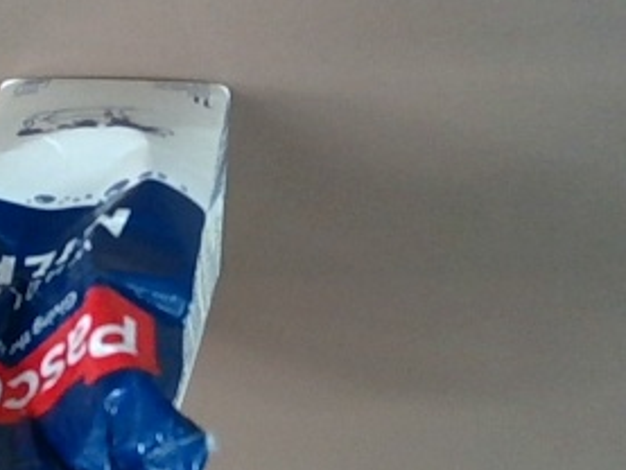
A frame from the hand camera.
how far away is the surface at (x=141, y=145) from the camera in this shot
[1] 193 millimetres
[2] 100 millimetres
1

Work out how far the surface at (x=536, y=245) is from the camera's viewpoint.
[1] 314 millimetres
[2] 217 millimetres
[3] 657 millimetres
[4] 454 millimetres
1

Need depth of the surface at (x=624, y=143) from the camera.
[1] 809 millimetres
[2] 301 millimetres
[3] 493 millimetres
2

Give me the depth of the surface at (x=326, y=98).
[1] 130 millimetres
[2] 285 millimetres
2

